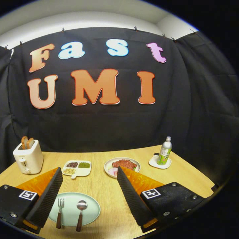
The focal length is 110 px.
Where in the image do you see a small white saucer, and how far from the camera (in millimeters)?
(155, 162), 589 millimeters

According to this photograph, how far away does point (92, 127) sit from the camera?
787 mm

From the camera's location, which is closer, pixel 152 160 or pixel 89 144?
pixel 152 160

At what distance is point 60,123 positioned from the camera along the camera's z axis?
737 millimetres

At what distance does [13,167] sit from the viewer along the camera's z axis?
0.350 m

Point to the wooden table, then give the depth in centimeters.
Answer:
(103,192), 35.1 centimeters

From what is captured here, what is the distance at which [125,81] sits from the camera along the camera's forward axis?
2.539ft

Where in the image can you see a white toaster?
[28, 157]

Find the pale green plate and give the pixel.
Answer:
(92,207)

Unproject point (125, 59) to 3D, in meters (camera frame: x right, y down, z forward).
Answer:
(0.085, -0.540, 0.742)

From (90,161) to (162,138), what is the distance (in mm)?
654

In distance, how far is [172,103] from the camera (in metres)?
0.887

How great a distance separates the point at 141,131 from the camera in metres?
0.866

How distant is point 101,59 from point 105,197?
3.150 ft

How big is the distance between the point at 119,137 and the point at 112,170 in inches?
14.40

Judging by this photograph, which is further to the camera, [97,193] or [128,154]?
[128,154]

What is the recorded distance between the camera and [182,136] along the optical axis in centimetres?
97.7

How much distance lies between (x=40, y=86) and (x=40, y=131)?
0.425 m

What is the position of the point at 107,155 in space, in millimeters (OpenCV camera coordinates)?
(-71, 281, 711)

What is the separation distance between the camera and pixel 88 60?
692mm
